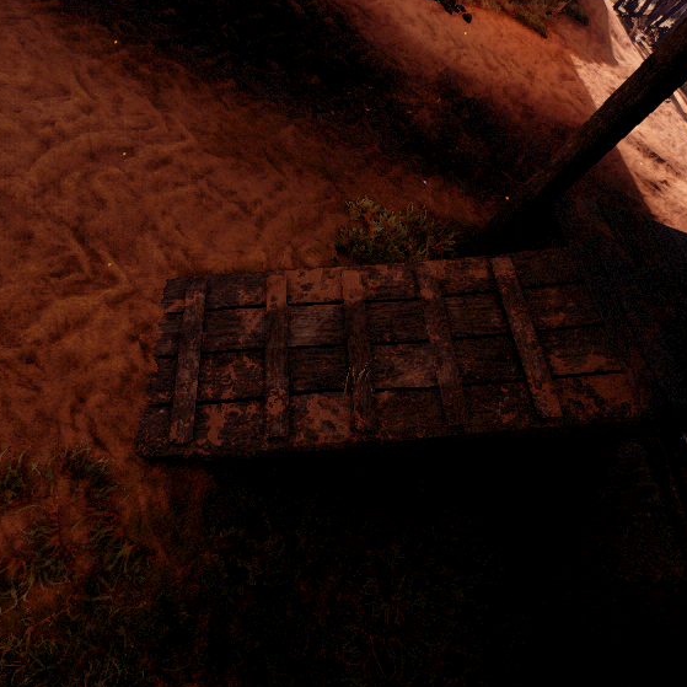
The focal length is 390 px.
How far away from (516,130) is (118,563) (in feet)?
20.6

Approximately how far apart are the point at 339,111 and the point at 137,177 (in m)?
2.25

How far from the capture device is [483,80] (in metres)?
5.81

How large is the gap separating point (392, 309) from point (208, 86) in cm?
267

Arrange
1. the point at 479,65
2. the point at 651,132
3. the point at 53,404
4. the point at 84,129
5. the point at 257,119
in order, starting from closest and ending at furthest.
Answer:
1. the point at 53,404
2. the point at 84,129
3. the point at 257,119
4. the point at 479,65
5. the point at 651,132

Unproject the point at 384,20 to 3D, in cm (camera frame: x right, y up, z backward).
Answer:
(52, 426, -541)

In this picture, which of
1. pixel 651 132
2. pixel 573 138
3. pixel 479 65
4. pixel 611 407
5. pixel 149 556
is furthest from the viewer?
pixel 651 132

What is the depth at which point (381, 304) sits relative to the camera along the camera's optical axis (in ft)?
7.36

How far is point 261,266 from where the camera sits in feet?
8.76

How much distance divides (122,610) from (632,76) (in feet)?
11.0

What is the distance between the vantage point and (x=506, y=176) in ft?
15.4

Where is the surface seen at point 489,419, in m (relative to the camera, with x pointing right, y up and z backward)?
(0.70, -0.37, -1.92)

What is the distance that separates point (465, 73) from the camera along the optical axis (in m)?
5.65

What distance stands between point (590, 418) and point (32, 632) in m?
2.53

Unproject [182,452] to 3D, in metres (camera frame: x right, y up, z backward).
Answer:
(-0.78, -0.53, -1.85)

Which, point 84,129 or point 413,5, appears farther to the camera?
point 413,5

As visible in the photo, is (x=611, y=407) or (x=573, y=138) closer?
(x=611, y=407)

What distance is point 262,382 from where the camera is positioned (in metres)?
2.02

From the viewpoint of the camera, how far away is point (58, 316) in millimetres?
1971

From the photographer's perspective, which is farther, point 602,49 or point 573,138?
point 602,49

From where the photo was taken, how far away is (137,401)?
1.96 m

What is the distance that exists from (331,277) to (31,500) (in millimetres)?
1807

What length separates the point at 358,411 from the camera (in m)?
1.93
